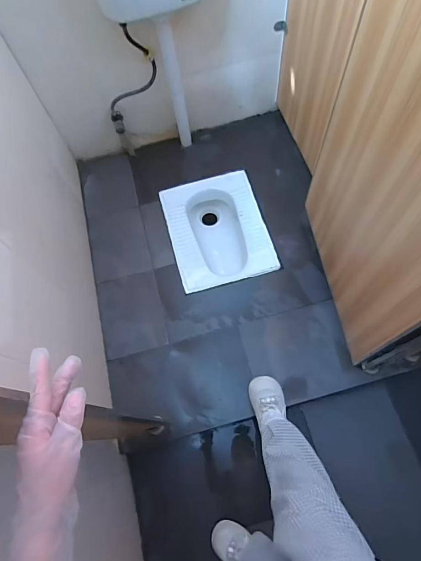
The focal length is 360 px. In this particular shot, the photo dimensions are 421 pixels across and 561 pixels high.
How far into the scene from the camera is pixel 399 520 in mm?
1140

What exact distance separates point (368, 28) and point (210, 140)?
35.22 inches

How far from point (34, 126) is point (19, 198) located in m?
0.356

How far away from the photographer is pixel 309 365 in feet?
3.896

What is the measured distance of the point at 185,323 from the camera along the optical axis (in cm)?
122.3

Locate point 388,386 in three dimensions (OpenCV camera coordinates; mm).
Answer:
(576, 345, 1166)

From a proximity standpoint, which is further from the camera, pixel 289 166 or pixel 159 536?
pixel 289 166

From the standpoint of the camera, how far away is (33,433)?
0.319 metres

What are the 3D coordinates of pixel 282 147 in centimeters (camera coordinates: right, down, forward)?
(31.9, -59.0, 159.8)

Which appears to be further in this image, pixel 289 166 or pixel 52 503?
pixel 289 166

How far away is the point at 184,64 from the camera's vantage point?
1.235 meters

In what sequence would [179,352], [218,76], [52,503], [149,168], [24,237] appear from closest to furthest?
[52,503]
[24,237]
[179,352]
[218,76]
[149,168]

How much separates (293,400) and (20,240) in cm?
89.5

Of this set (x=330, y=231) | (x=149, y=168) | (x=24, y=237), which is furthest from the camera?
(x=149, y=168)

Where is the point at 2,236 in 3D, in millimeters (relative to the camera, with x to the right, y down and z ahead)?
(-426, -89, 737)

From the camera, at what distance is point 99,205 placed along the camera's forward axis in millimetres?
1399

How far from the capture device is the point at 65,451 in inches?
12.40

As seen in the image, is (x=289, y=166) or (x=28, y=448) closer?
(x=28, y=448)

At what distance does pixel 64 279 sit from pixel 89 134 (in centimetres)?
67.9

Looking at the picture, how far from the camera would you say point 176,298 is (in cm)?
124.7

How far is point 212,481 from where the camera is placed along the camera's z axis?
193.9 centimetres

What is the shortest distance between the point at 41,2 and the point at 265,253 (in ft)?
3.311

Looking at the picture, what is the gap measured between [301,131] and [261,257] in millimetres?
482
